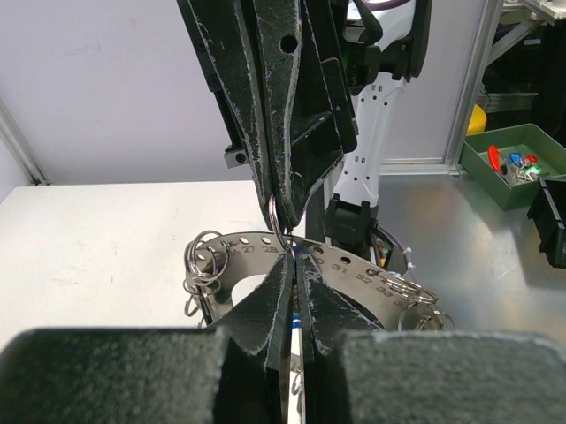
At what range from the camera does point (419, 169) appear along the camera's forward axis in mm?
866

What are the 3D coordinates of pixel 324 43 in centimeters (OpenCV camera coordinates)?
(2.1, -8.5, 19.3)

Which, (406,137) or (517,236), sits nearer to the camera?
(517,236)

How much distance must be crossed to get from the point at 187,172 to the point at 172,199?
0.113 m

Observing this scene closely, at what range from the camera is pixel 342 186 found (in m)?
0.576

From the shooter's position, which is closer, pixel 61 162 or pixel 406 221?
pixel 406 221

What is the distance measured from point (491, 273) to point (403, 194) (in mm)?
243

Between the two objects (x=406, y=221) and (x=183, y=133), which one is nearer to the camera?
(x=406, y=221)

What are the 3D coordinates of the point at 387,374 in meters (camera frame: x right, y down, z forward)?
(0.009, 0.013, 0.031)

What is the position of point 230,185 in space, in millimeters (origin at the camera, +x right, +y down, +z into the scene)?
(-117, -60, 872)

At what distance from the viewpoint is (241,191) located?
2.788ft

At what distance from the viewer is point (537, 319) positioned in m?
0.571

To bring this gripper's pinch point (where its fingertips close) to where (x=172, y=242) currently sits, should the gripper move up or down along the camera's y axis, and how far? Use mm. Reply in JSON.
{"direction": "down", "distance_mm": 39}

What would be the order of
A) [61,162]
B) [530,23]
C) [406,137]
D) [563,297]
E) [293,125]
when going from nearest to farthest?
[293,125] < [563,297] < [406,137] < [61,162] < [530,23]

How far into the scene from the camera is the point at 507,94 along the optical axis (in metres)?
2.356

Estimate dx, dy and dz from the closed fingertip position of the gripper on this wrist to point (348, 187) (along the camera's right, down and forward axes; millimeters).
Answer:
(92, -56, 426)

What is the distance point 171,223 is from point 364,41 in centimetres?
59.2

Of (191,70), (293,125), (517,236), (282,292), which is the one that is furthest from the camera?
(191,70)

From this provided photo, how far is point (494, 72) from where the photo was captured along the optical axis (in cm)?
231.2

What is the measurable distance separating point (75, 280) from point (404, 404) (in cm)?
77.8

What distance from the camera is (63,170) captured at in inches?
37.90

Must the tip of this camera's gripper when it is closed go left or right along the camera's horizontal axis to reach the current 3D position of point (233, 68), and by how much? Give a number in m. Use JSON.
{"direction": "left", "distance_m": 0.027}

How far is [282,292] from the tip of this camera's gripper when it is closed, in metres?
0.048

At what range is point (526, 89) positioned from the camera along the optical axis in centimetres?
228.1

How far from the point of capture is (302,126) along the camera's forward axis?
18.6 cm

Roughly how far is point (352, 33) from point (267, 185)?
0.206 metres

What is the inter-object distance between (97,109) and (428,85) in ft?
2.297
